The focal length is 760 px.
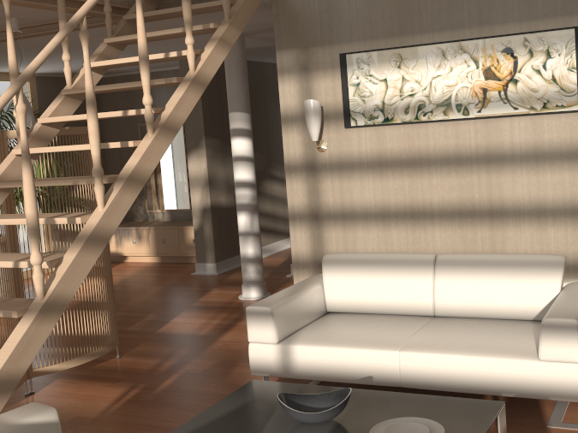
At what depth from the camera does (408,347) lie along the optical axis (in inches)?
151

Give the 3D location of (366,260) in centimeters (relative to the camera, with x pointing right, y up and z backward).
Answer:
(47, -27, -457)

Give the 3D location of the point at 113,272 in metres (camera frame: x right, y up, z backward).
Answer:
(-2.04, -0.65, -9.08)

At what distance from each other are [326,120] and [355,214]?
658 mm

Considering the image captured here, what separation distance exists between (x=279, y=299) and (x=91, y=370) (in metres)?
1.71

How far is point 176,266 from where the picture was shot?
913 cm

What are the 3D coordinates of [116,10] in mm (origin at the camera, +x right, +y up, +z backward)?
(-1219, 1464, -5430)

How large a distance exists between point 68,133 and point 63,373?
1.62 m

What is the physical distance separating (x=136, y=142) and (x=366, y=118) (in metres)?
1.60

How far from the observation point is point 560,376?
3.45 meters

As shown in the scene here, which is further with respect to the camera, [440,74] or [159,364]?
[159,364]

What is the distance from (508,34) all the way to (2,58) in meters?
5.12

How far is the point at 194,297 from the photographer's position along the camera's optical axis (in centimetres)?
732

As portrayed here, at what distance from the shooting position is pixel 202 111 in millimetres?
8215

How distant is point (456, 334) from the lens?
394 cm

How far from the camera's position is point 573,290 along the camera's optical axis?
154 inches

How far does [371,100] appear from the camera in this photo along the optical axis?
4.86 meters

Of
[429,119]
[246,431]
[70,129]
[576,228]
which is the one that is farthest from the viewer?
[70,129]

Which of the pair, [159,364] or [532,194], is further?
[159,364]

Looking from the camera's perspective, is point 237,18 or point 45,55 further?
point 237,18

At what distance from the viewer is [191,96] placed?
14.1 ft

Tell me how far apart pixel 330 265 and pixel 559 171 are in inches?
58.3

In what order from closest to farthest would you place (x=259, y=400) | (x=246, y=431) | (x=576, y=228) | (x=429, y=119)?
(x=246, y=431) < (x=259, y=400) < (x=576, y=228) < (x=429, y=119)
